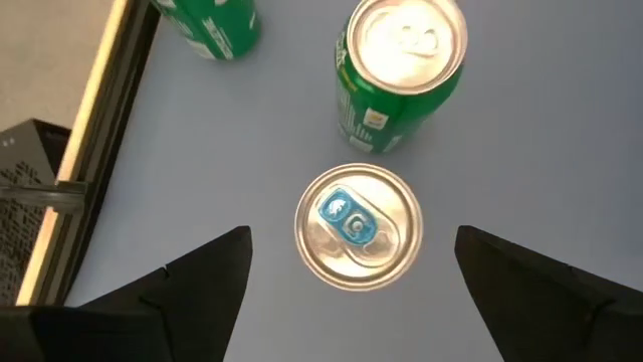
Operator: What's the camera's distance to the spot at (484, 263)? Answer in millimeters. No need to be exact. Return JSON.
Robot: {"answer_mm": 90}
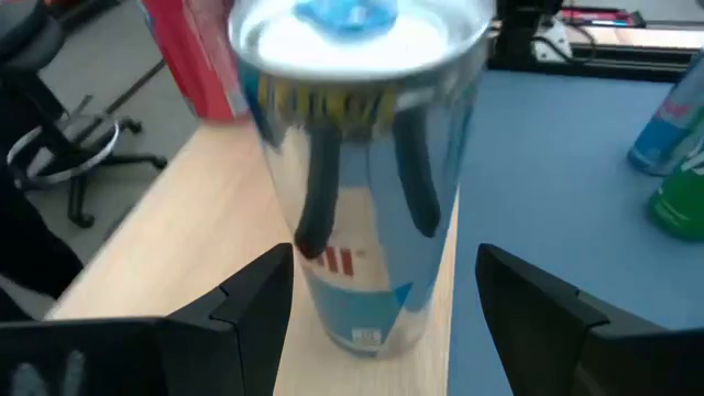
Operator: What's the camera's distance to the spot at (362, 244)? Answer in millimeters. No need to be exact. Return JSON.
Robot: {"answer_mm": 91}
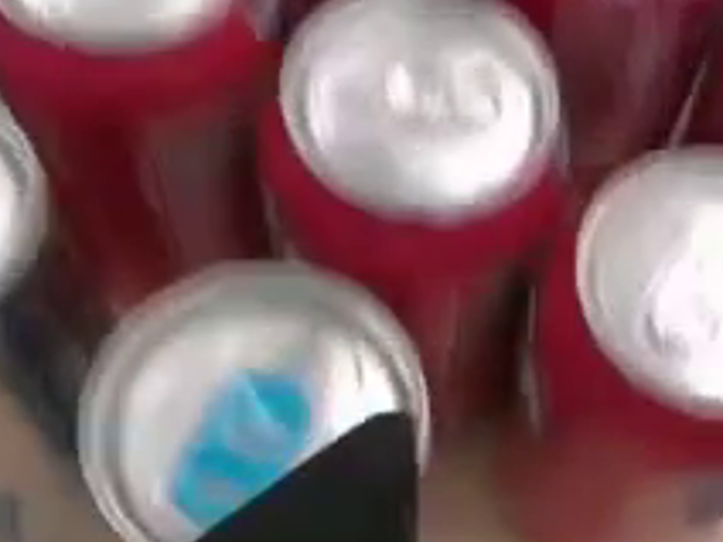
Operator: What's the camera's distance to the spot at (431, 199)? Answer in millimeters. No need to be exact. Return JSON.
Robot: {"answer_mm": 211}
